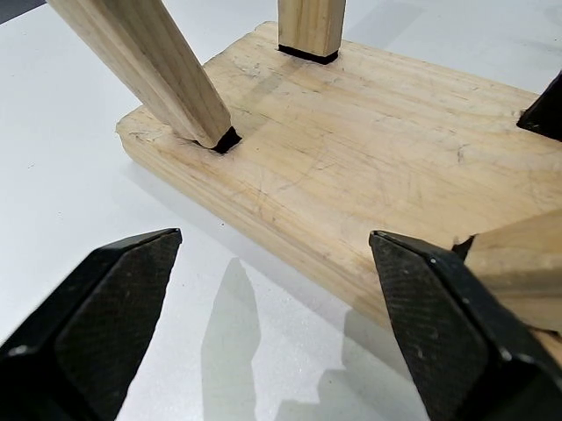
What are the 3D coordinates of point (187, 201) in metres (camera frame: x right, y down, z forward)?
(-0.053, -0.013, 0.151)

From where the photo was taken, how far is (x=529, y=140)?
13.3 centimetres

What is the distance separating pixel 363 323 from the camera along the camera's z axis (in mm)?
112

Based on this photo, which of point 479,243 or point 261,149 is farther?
point 261,149

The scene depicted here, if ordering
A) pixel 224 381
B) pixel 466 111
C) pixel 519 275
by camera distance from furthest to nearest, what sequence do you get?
pixel 466 111, pixel 224 381, pixel 519 275

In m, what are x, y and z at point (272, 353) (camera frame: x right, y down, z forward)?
(-0.004, 0.052, 0.107)

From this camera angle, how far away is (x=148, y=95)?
0.114m

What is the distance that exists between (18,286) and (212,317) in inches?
3.83

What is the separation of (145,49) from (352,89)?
0.372ft

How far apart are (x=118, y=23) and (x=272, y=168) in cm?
7.4

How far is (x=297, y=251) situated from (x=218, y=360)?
54 mm

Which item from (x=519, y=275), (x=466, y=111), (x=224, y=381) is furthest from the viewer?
(x=466, y=111)

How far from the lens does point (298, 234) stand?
10.6 cm

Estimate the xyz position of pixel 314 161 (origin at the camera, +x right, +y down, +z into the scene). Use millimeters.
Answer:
(16, -30, 127)

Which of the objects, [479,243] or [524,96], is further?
[524,96]

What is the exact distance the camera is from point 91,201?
15.2 cm

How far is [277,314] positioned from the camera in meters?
0.115

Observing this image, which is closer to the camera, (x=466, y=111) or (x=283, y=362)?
(x=283, y=362)

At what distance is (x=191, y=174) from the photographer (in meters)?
0.132

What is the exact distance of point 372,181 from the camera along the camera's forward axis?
0.121 metres

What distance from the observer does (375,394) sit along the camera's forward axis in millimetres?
99

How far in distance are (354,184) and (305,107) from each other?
61 mm

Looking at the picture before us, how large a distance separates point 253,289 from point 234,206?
0.040 meters
